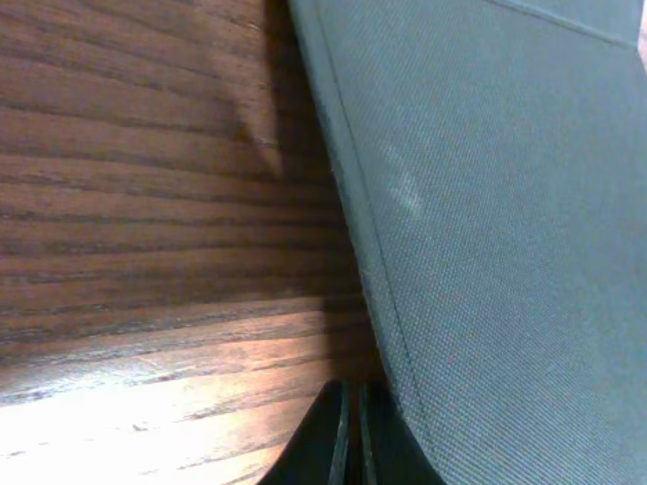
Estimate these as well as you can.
estimated depth of the spot at column 24, row 440: 3 in
the spot at column 393, row 73 observed depth: 4 in
range the spot at column 268, row 100 to the spot at column 638, row 72: 8 in
viewer distance to the spot at column 108, row 415: 4 in
the spot at column 31, row 351 range from camera: 3 in
camera range to the spot at column 0, row 43: 3 in
distance from the spot at column 0, row 43 to the spot at column 108, row 415: 3 in
